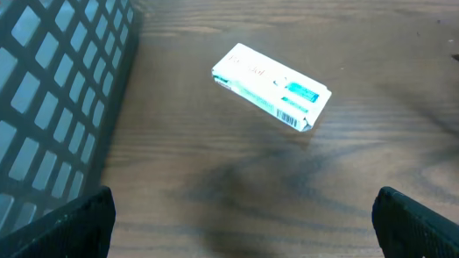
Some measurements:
If you stood in front of the camera looking at it, would the grey basket at column 49, row 26 be on your right? yes
Is the part of the grey basket at column 49, row 26 lost if only the right half of the frame is kept? yes
